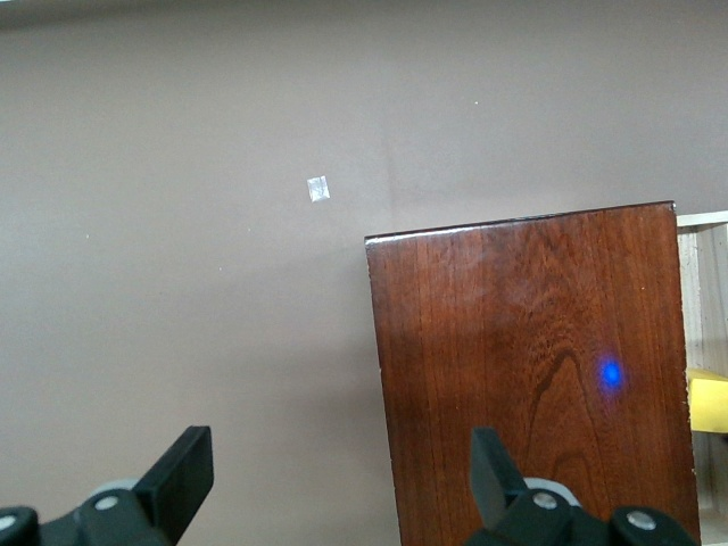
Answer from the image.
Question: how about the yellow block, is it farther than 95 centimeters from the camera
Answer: No.

